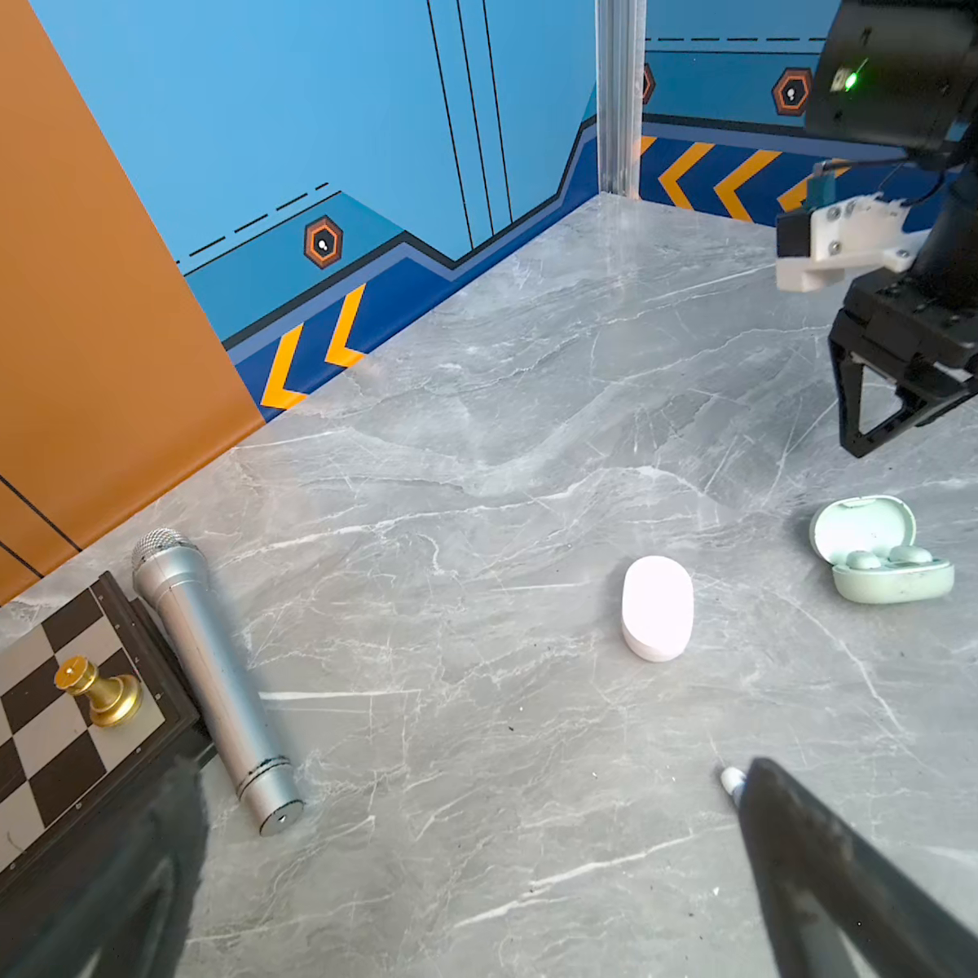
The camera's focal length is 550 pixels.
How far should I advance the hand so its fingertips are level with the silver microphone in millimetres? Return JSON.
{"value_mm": 199}

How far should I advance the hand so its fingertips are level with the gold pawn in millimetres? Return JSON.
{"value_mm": 173}

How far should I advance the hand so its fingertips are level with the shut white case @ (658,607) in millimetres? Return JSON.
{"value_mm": 197}

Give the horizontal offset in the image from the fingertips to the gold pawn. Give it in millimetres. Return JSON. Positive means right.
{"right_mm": -213}

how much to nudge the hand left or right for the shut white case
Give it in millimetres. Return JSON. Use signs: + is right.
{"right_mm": 113}

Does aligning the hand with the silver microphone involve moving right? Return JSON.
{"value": false}

